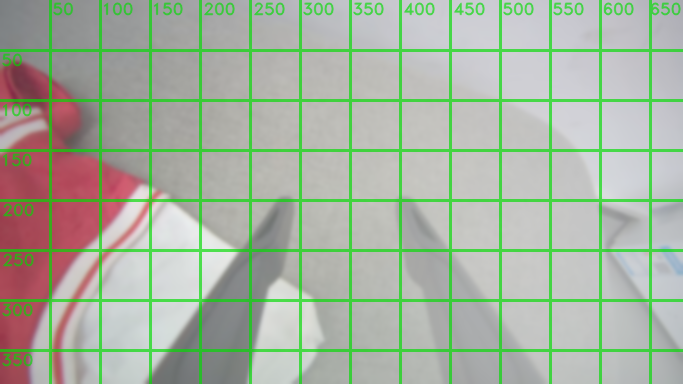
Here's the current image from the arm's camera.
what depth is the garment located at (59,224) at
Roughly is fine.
The camera is 5 inches from the garment located at (59,224).
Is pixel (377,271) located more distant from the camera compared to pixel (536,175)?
no
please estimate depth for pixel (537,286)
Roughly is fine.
The camera is 8 inches from pixel (537,286).
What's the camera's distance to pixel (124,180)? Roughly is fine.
Estimated at 6 inches.
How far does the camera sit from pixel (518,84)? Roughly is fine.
Depth: 16 inches.
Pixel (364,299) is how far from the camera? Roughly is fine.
Close to 6 inches.
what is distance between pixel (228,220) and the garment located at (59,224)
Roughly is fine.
Estimated: 3 inches.
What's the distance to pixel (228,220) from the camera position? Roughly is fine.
Roughly 6 inches.
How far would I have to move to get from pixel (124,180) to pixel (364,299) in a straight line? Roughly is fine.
It's about 6 inches.
